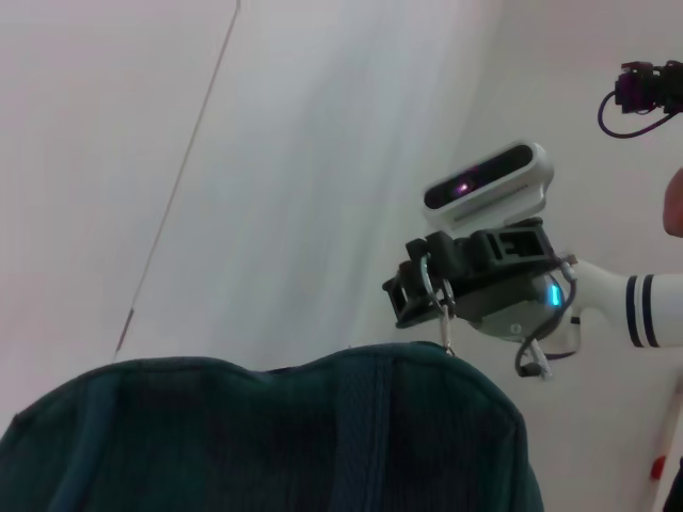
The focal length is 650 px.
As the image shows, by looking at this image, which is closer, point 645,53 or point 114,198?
point 114,198

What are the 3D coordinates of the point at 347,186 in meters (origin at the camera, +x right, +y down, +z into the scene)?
(0.021, -0.125, 1.104)

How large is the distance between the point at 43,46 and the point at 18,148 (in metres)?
0.076

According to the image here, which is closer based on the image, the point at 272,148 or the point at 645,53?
the point at 272,148

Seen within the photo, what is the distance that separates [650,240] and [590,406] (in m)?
0.434

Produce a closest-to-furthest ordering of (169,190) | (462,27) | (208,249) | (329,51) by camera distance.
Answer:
(169,190) → (208,249) → (329,51) → (462,27)

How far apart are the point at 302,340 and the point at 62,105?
67.2 centimetres

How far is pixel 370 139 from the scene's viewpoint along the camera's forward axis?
3.755 feet

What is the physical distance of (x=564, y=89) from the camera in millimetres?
1727

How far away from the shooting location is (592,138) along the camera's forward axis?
1687 millimetres

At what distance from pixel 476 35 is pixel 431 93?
13.04 inches

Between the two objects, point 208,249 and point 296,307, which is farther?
point 296,307

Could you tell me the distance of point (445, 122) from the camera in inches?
62.38

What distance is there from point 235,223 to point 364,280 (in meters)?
0.580

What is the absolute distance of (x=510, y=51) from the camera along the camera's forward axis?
69.96 inches

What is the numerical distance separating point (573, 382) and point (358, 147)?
0.880 meters

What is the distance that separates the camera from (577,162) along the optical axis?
1.683m

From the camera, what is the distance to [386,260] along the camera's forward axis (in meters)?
1.451

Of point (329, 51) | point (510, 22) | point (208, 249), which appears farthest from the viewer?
point (510, 22)

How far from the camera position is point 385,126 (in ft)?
3.924

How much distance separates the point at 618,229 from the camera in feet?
5.353

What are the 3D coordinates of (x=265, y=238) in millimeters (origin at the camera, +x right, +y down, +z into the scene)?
(-94, -29, 877)

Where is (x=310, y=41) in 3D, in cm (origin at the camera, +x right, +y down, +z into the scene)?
(-3.2, -28.1, 83.8)
